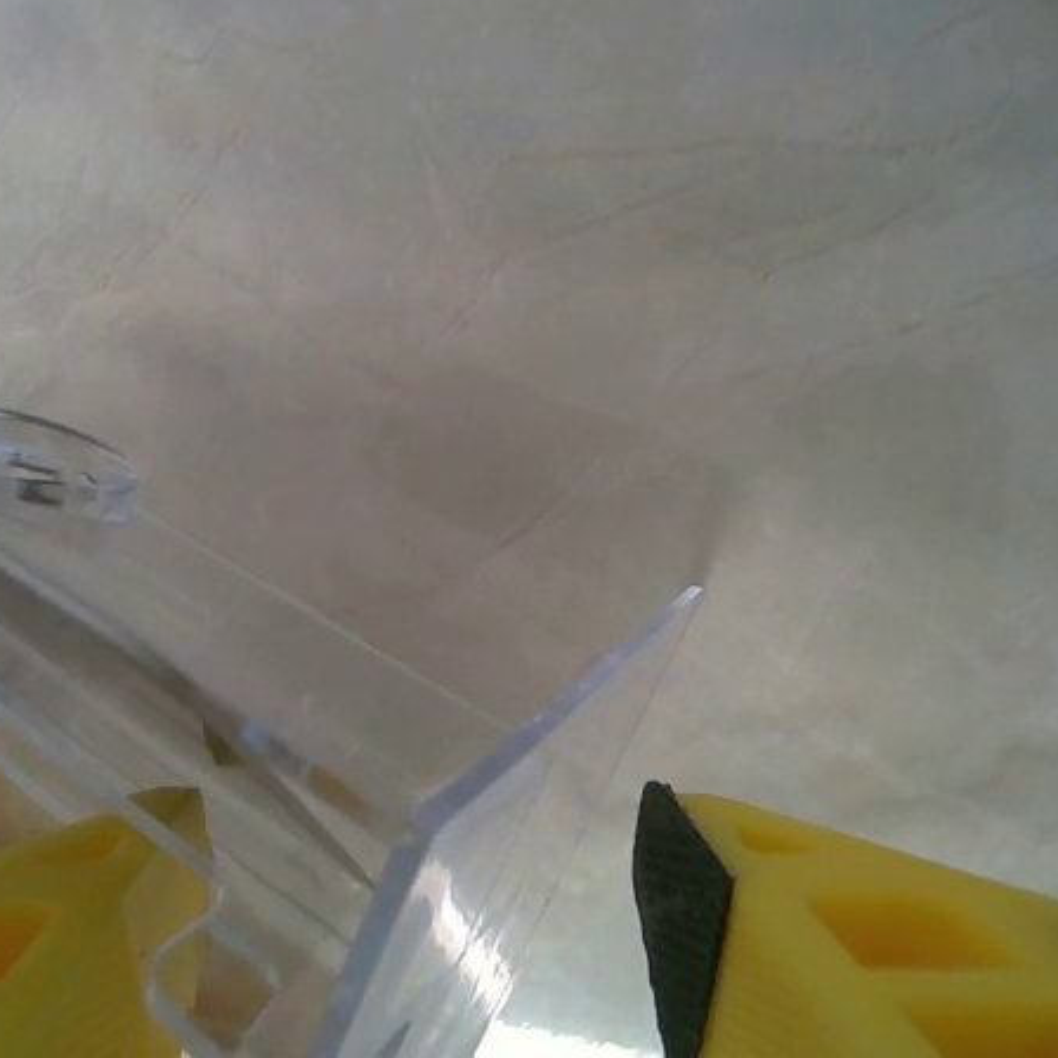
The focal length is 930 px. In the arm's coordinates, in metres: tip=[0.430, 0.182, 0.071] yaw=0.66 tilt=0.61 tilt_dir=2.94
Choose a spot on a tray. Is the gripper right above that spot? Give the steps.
Tray: at (445, 730)
Where the gripper would land: (569, 719)
Error right in the image: about -0.021 m
Error up in the image: about -0.004 m
Image right, in the arm's axes = (cos(yaw), sin(yaw)) = (cos(0.66), sin(0.66)) = (0.790, 0.613)
Image up, in the arm's axes = (-sin(yaw), cos(yaw)) = (-0.613, 0.790)
Move = error right * image right + error up * image up = -0.021 * (0.790, 0.613) + (-0.004) * (-0.613, 0.790) = (-0.014, -0.016) m
New position = tip + move = (0.430, 0.182) + (-0.014, -0.016) = (0.416, 0.166) m
Distance to move = sqrt((-0.014)^2 + (-0.016)^2) = 0.021 m
Lined up (within 0.02 m)? 0.021 >= 0.02, so no
